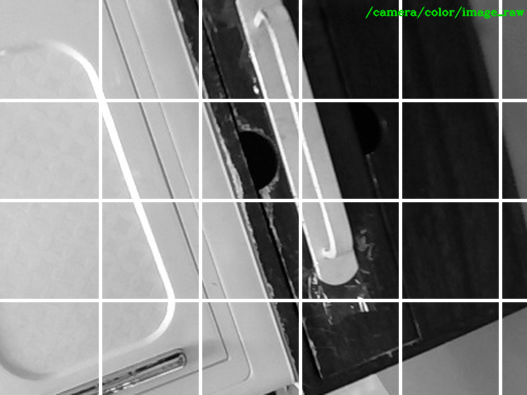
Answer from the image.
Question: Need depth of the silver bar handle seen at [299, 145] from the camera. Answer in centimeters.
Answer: 34.5cm.

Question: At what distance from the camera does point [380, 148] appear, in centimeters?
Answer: 37.2cm.

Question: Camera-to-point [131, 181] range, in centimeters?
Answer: 34.6cm.

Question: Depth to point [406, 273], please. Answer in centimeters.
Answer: 37.8cm.

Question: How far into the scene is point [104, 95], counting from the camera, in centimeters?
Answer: 34.4cm.

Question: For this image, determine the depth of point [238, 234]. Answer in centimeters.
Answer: 36.0cm.

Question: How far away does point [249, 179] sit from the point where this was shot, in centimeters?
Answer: 35.0cm.

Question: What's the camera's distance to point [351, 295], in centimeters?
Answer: 36.7cm.

